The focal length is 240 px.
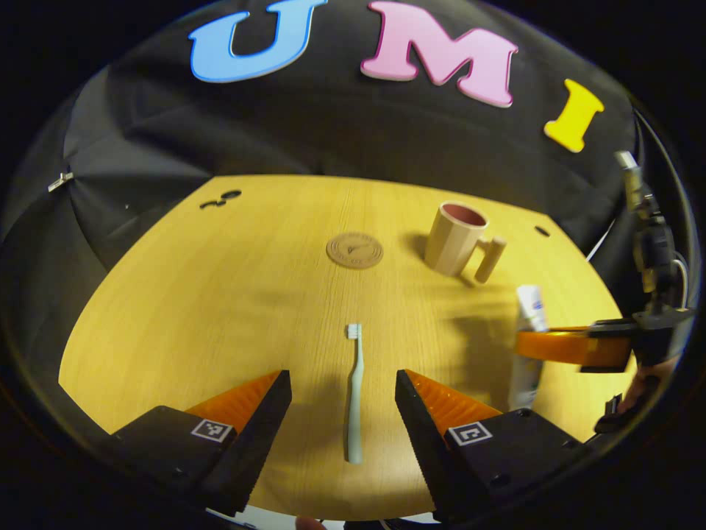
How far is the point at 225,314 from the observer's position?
26.2 cm

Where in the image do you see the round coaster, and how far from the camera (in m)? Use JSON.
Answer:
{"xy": [354, 250], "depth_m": 0.378}

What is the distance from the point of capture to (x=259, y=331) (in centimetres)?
25.1

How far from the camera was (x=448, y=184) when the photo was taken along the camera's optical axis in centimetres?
56.3

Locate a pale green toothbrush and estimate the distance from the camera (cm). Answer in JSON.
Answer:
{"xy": [354, 393], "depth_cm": 20.6}

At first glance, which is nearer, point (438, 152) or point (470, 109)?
point (470, 109)

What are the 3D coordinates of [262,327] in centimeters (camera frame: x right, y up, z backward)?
(-10.8, -8.4, -25.6)

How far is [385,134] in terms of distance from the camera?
0.466 meters

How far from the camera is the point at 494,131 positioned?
407 mm

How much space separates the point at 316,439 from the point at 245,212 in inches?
18.24

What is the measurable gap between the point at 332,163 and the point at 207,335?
0.520 m

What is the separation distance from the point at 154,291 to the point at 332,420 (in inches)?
13.03

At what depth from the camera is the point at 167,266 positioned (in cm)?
31.2

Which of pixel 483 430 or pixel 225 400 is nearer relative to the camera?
pixel 483 430

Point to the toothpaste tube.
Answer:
[525,381]

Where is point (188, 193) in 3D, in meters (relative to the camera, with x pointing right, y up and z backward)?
(-0.500, 0.251, -0.561)

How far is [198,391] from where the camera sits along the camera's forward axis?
18.0cm

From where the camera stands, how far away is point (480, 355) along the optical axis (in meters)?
0.243

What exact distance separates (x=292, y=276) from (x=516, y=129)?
0.620 m

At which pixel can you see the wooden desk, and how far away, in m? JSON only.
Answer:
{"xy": [232, 294], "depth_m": 0.288}

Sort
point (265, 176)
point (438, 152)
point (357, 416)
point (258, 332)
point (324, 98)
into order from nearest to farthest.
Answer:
point (357, 416) → point (258, 332) → point (324, 98) → point (438, 152) → point (265, 176)

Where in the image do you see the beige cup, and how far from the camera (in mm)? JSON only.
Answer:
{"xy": [454, 237], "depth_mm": 303}
